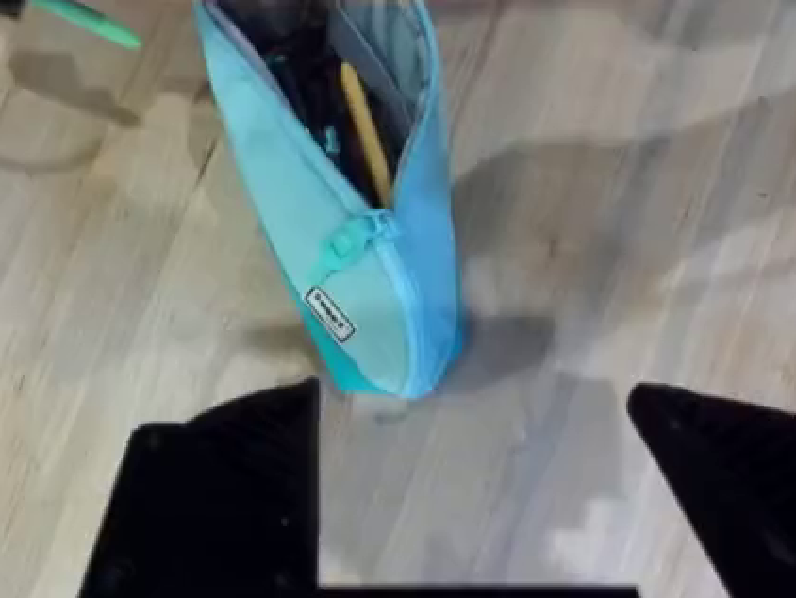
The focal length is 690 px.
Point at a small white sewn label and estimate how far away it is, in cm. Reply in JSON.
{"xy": [329, 315], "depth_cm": 35.8}
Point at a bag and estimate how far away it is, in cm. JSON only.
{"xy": [366, 255], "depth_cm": 31.7}
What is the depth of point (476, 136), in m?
0.405
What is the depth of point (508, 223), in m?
0.399
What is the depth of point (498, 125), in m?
0.404
